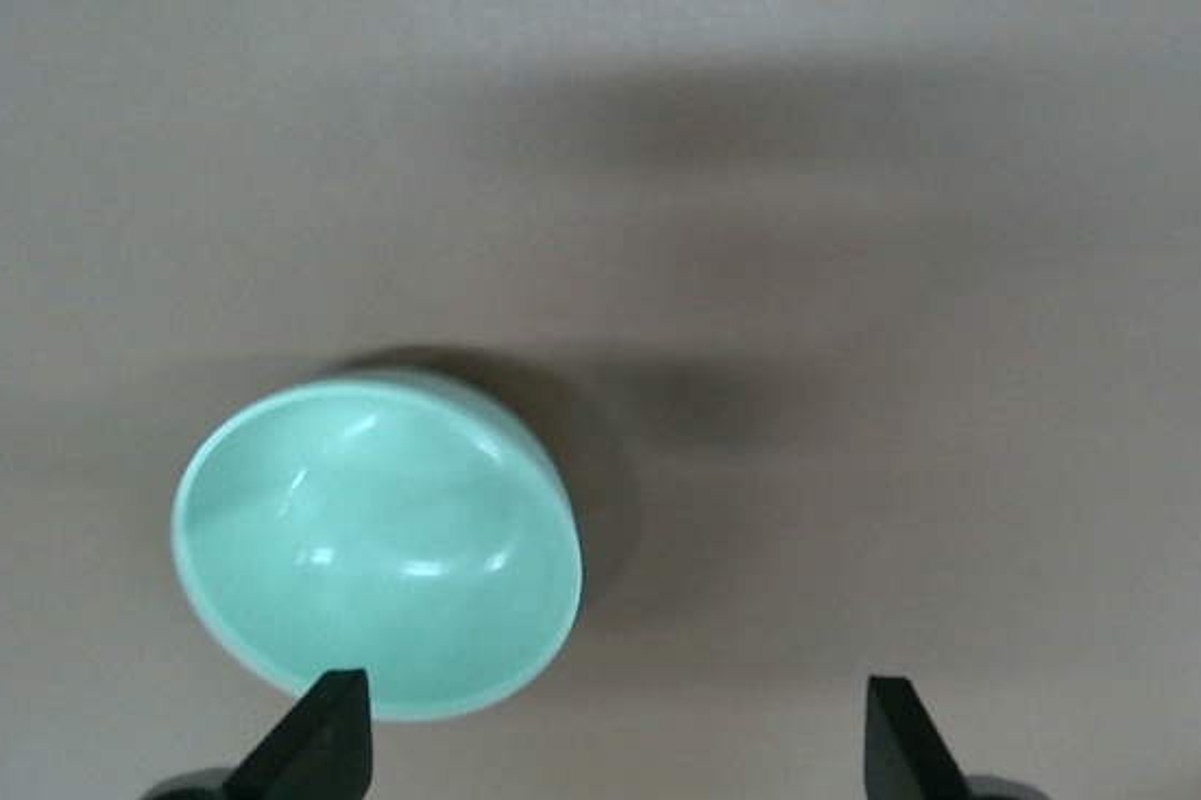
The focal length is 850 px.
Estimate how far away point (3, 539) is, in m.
0.34
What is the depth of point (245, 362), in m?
0.31
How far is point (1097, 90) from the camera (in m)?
0.27
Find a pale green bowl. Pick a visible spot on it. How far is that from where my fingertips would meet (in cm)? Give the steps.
Where the fingertips would meet: pixel (625, 694), depth ≈ 16.4 cm
Pale green bowl: pixel (373, 519), depth ≈ 33.3 cm
Ahead = object depth − fingertip depth = 33.3 − 16.4 = 16.9 cm
Right of the fingertips ≈ -11.1 cm
Down from the fingertips ≈ -0.7 cm
Total distance = √(ahead² + right² + down²) = √(16.9² + (-11.1)² + (-0.7)²) = 20.2 cm
